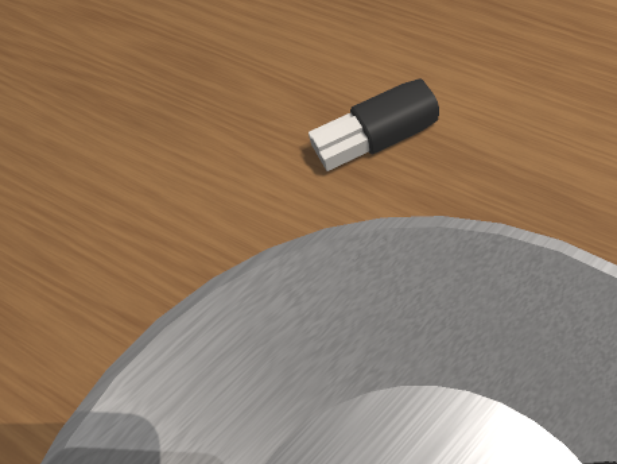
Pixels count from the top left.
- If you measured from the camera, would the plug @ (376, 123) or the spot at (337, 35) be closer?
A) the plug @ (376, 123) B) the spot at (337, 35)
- A)
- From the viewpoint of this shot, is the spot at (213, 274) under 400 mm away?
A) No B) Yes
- B)
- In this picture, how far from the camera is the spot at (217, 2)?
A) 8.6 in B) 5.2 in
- A)
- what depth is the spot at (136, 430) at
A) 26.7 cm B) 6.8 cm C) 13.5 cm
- C)
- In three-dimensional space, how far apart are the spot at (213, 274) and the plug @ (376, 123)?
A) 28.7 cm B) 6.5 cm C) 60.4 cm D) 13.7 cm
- B)
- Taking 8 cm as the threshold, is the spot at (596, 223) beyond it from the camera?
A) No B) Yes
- B)
